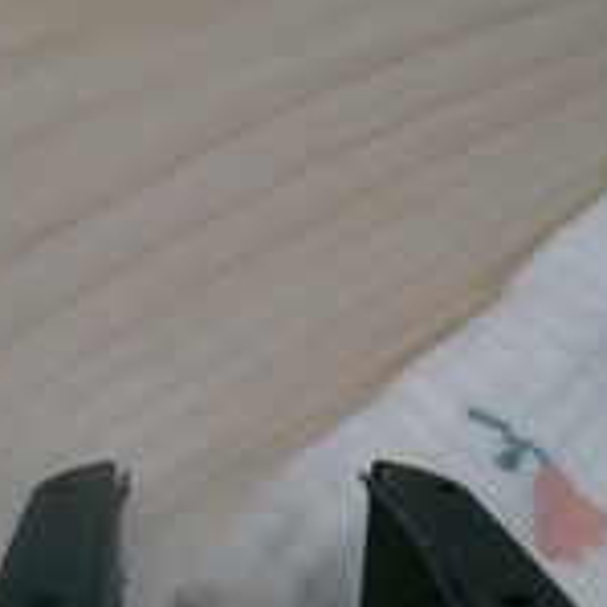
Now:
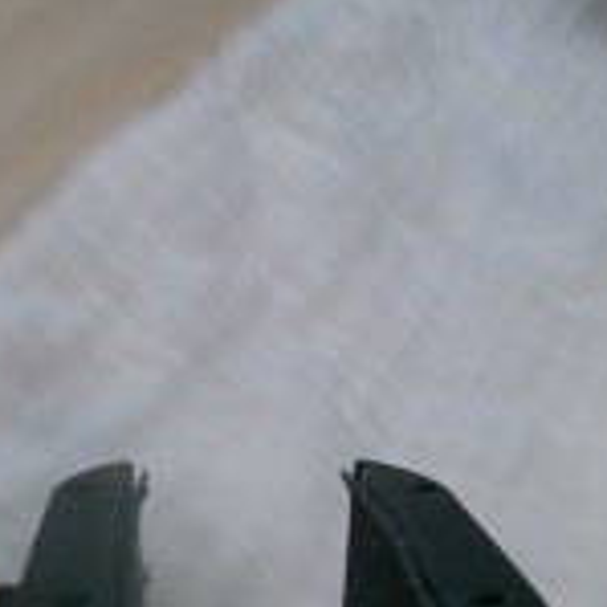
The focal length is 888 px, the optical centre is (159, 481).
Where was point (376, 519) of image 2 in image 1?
on the gripper
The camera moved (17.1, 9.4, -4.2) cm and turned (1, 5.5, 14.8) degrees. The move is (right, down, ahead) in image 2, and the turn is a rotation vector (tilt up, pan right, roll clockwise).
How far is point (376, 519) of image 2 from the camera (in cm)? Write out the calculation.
Same point in image 1: it moves with the camera, so can't triangulate
Depth ~ 9.1 cm
